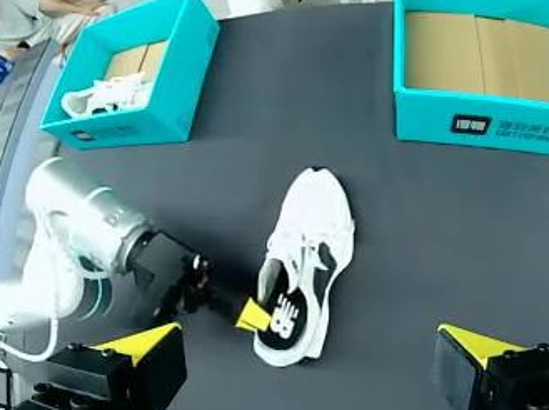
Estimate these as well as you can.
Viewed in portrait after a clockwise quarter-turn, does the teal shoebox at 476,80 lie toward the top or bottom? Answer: bottom
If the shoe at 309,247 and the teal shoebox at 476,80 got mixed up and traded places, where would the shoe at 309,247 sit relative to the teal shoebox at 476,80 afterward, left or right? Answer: right
